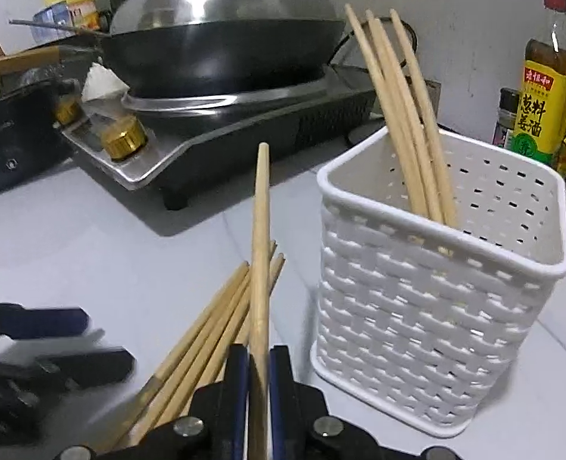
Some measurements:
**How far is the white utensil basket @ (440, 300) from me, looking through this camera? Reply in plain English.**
It's 11.9 centimetres away.

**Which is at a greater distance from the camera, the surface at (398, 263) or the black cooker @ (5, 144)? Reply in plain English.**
I'd go with the black cooker @ (5, 144).

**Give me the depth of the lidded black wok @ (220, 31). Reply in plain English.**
It's about 29.8 centimetres away.

